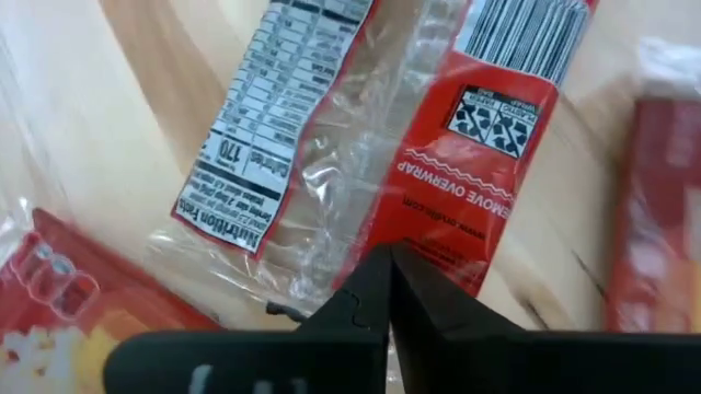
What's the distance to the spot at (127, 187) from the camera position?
~11.9 centimeters
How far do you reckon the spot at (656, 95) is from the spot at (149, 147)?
~16.4 centimeters
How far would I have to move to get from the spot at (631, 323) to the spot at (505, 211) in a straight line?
~4.4 centimeters
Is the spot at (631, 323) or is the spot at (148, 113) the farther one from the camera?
the spot at (148, 113)
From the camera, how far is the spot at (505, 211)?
~10.0 centimeters
